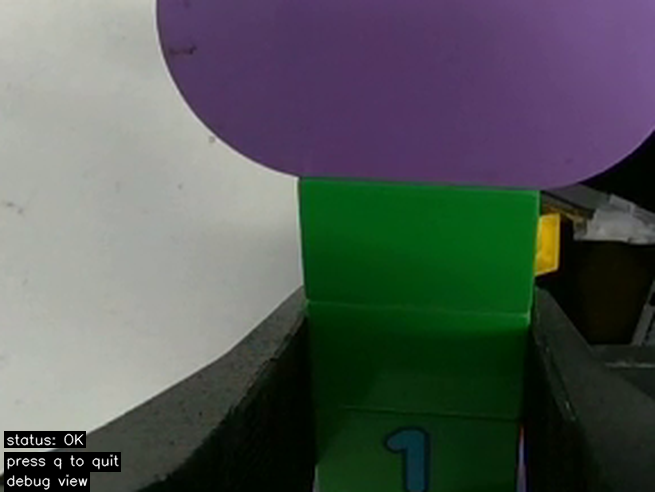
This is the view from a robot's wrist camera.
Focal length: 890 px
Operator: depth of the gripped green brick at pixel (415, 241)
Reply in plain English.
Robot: Close to 0.120 m.
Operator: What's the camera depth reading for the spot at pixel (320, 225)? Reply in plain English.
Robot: Approximately 0.122 m.
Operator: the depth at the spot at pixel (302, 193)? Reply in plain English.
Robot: Estimated at 0.119 m.
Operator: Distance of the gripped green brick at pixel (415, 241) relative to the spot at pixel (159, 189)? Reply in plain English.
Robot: 0.249 m or so.
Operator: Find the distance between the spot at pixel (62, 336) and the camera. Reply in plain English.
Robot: Estimated at 0.354 m.
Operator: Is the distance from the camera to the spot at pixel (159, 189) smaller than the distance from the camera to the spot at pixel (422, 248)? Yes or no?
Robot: No
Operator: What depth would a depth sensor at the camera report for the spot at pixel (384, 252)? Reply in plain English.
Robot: The depth is 0.122 m.
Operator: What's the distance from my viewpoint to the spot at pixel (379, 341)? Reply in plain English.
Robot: Roughly 0.130 m from the viewpoint.
